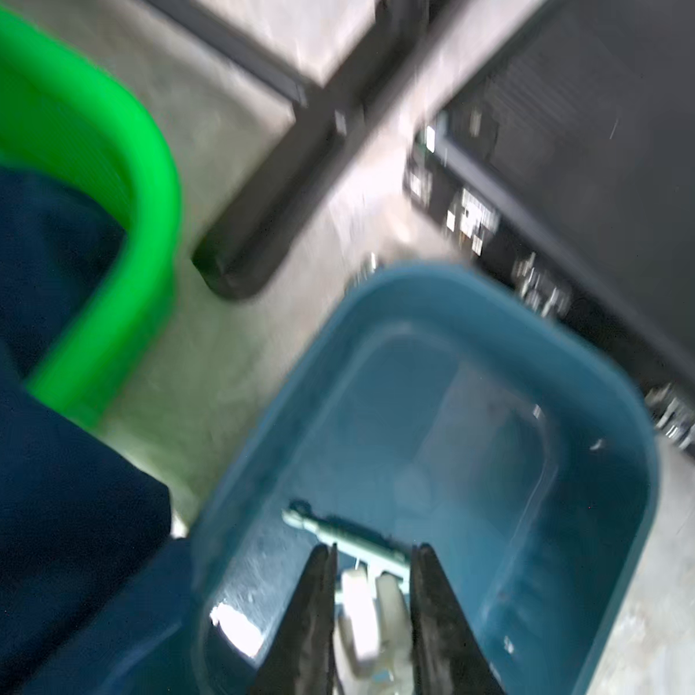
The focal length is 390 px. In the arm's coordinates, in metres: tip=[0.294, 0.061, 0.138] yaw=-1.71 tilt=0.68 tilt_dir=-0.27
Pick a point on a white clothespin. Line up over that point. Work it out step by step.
White clothespin: pixel (363, 607)
Where the gripper would land: (369, 566)
Offset right in the image: about -0.004 m
Offset up in the image: about -0.002 m
Image right, in the arm's axes = (cos(yaw), sin(yaw)) = (cos(-1.71), sin(-1.71)) = (-0.139, -0.990)
Image up, in the arm's axes = (-sin(yaw), cos(yaw)) = (0.990, -0.139)
Move = offset right * image right + offset up * image up = -0.004 * (-0.139, -0.990) + (-0.002) * (0.990, -0.139) = (-0.001, 0.004) m
Target = tip + move = (0.294, 0.061) + (-0.001, 0.004) = (0.293, 0.065) m
Distance to move = sqrt((-0.001)^2 + 0.004^2) = 0.004 m
Lined up already (within 0.02 m)? 0.004 < 0.02, so yes
